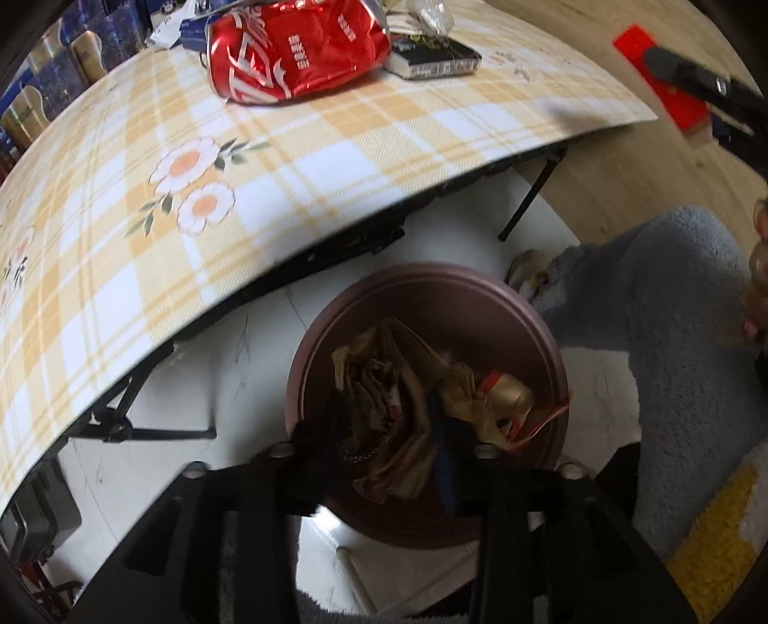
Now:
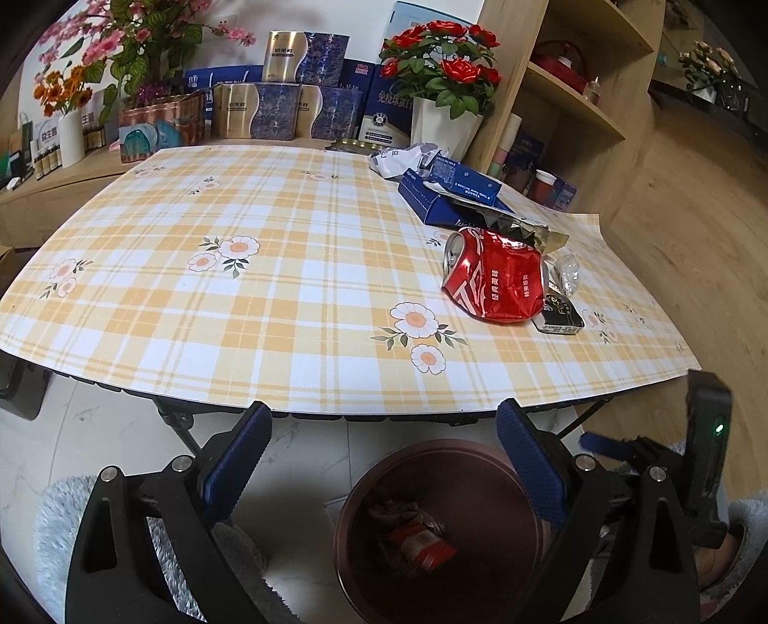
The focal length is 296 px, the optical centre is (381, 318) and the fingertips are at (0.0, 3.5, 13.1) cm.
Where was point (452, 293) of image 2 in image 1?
[230, 95]
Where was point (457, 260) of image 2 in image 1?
[209, 52]
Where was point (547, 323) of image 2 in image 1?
[414, 64]
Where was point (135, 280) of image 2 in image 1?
out of view
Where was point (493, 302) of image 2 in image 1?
[301, 71]
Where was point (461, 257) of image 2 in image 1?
[211, 46]
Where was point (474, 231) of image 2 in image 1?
[235, 11]
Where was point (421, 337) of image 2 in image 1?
[192, 181]
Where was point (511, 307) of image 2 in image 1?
[336, 64]
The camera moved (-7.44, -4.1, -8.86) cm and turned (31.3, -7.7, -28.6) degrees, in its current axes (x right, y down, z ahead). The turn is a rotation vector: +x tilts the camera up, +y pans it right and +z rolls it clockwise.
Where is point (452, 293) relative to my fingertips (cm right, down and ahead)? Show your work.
Same point in image 1: (230, 95)
Lens distortion: large, but it mostly cancels out here
With the camera's turn undone = (230, 95) rotated by (-31.3, 7.7, 28.6) degrees = (362, 264)
Shift in x = 362 - 452 = -90 px
Pixels from centre = 362 - 381 = -19 px
Depth = (focal length · move right - pixels from centre · move ahead) / shift = (296 · (-7.44) - (-19) · (-8.86)) / (-90) = (-2202.24 - 168.34) / (-90) = -2370.58 / (-90) = 26.3 cm
Right of the camera ≈ 6.4 cm
Down from the camera ≈ -2.4 cm
Offset = (right, down, depth) - fingertips = (6.4, -2.4, 26.3) - (0.0, 3.5, 13.1) = (6.4, -5.9, 13.2) cm
Between the fingers? no
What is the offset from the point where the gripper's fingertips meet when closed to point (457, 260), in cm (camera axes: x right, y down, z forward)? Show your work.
Same point in image 1: (209, 52)
Lens distortion: large, but it mostly cancels out here
With the camera's turn undone = (209, 52) rotated by (-31.3, 7.7, 28.6) degrees = (365, 239)
Shift in x = 365 - 457 = -92 px
Pixels from centre = 365 - 381 = -16 px
Depth = (focal length · move right - pixels from centre · move ahead) / shift = (296 · (-7.44) - (-16) · (-8.86)) / (-92) = (-2202.24 - 141.76) / (-92) = -2344 / (-92) = 25.5 cm
Right of the camera ≈ 6.7 cm
Down from the camera ≈ -5.2 cm
Offset = (right, down, depth) - fingertips = (6.7, -5.2, 25.5) - (0.0, 3.5, 13.1) = (6.7, -8.7, 12.4) cm
Between the fingers? no
